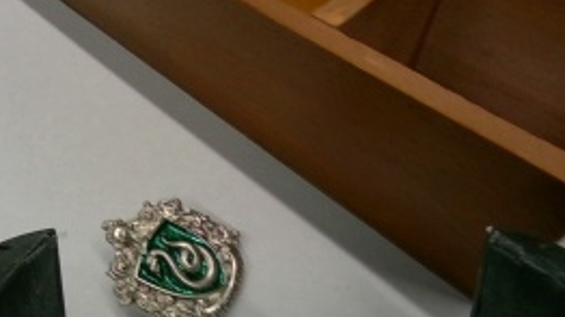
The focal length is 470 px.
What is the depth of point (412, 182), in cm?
10.9
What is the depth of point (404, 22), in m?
0.131
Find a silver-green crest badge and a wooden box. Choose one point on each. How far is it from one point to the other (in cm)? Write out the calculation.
Silver-green crest badge: at (175, 274), depth ≈ 12.1 cm
Wooden box: at (542, 50), depth ≈ 12.7 cm
Offset across the image ≈ 11.6 cm
Depth offset = 12.7 - 12.1 = 0.6 cm
Distance = sqrt(offset across the image^2 + depth offset^2) = sqrt(11.6^2 + 0.6^2) = 11.6 cm
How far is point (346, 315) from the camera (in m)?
0.122
